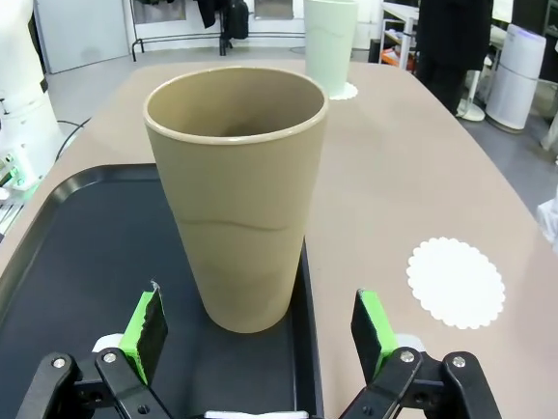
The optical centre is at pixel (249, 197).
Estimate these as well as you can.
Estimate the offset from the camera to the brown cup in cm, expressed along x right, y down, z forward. (-1.1, -4.7, 20.1)
